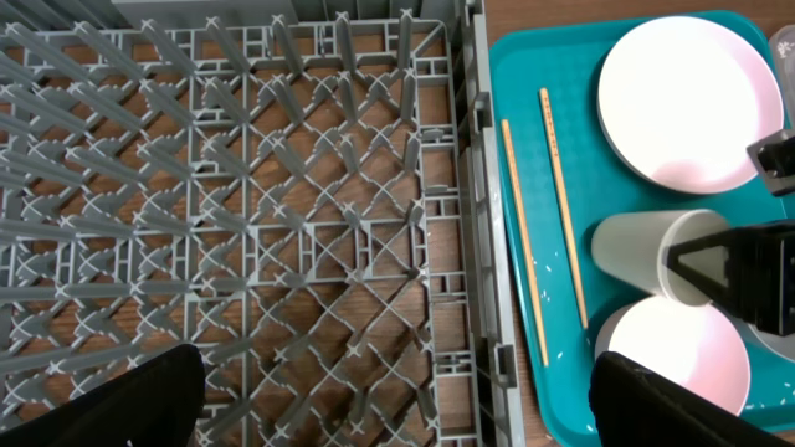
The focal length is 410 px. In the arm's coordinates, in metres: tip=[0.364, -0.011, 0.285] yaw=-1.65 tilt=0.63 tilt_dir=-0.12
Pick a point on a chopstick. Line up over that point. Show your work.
Chopstick: at (506, 128)
Where the gripper would land: (387, 314)
Offset right in the image: about 0.117 m
Offset up in the image: about 0.184 m
Image right, in the arm's axes = (cos(yaw), sin(yaw)) = (cos(-1.65), sin(-1.65)) = (-0.079, -0.997)
Image up, in the arm's axes = (-sin(yaw), cos(yaw)) = (0.997, -0.079)
Move = offset right * image right + offset up * image up = 0.117 * (-0.079, -0.997) + 0.184 * (0.997, -0.079) = (0.174, -0.131) m
Target = tip + move = (0.364, -0.011) + (0.174, -0.131) = (0.538, -0.142) m
Length of the move = sqrt(0.174^2 + (-0.131)^2) = 0.218 m
Lined up before the move (within 0.02 m)? 0.218 >= 0.02, so no
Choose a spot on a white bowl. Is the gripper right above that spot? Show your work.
White bowl: at (680, 339)
Where the gripper would land: (387, 314)
Offset right in the image: about 0.264 m
Offset up in the image: about -0.020 m
Image right, in the arm's axes = (cos(yaw), sin(yaw)) = (cos(-1.65), sin(-1.65)) = (-0.079, -0.997)
Image up, in the arm's axes = (-sin(yaw), cos(yaw)) = (0.997, -0.079)
Move = offset right * image right + offset up * image up = 0.264 * (-0.079, -0.997) + (-0.020) * (0.997, -0.079) = (-0.041, -0.262) m
Target = tip + move = (0.364, -0.011) + (-0.041, -0.262) = (0.323, -0.273) m
Length of the move = sqrt((-0.041)^2 + (-0.262)^2) = 0.265 m
Lined up (within 0.02 m)? 0.265 >= 0.02, so no
